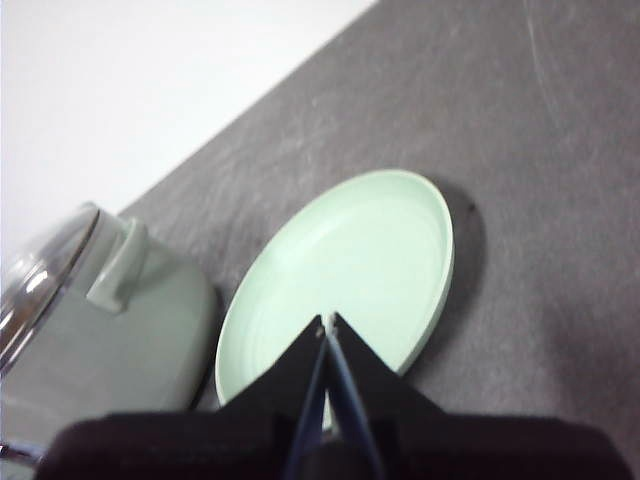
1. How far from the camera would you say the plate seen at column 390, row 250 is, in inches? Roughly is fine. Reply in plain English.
Relative to the camera, the plate seen at column 390, row 250 sits at a depth of 12in.
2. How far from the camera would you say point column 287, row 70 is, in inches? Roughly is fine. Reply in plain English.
Relative to the camera, point column 287, row 70 sits at a depth of 31in.
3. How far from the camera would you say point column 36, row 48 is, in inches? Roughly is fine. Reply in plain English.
Relative to the camera, point column 36, row 48 sits at a depth of 31in.
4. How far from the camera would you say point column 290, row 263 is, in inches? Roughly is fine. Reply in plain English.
Relative to the camera, point column 290, row 263 sits at a depth of 15in.
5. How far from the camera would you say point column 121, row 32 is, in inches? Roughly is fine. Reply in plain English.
Relative to the camera, point column 121, row 32 sits at a depth of 30in.
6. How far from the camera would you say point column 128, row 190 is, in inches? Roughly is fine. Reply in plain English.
Relative to the camera, point column 128, row 190 sits at a depth of 40in.
